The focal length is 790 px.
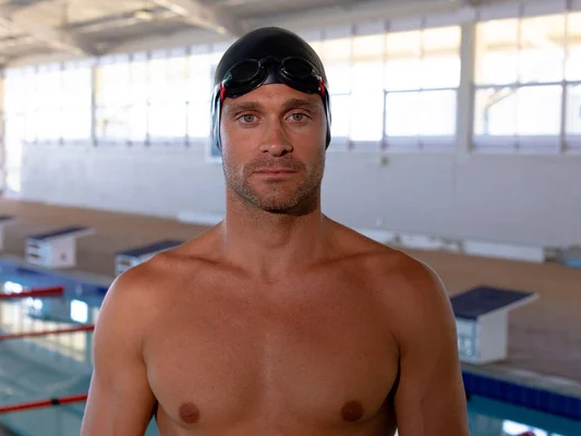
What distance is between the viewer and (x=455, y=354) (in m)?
1.55

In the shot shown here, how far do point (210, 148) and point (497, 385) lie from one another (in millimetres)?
13023

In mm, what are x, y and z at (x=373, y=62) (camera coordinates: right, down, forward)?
(1605, -3010, 15394)

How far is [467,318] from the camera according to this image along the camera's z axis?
6.28m

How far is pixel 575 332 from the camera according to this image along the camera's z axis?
24.7 ft

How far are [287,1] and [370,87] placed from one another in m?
2.51

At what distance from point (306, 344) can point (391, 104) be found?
1376 cm

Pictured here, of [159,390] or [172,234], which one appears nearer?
[159,390]

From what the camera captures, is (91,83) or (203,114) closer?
(203,114)

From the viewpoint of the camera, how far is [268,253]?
160 centimetres

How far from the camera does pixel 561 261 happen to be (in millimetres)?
12556

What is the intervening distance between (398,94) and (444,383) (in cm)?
1365

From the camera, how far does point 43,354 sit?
7.16 meters

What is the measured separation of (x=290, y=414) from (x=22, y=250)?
12.2 m

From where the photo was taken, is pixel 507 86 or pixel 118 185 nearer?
pixel 507 86

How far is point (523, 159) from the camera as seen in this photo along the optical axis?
1291 centimetres

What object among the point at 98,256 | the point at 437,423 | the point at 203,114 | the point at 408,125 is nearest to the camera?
the point at 437,423

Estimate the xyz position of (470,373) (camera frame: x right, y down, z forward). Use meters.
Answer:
(1.40, 1.21, 6.17)

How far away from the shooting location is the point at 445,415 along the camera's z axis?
1.53 meters

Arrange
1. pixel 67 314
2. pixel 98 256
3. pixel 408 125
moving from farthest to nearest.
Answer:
pixel 408 125
pixel 98 256
pixel 67 314

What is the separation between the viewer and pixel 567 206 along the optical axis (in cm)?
1248

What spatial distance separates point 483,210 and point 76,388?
8941mm

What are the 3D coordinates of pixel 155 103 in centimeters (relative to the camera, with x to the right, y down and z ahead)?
(-349, -297, 2049)
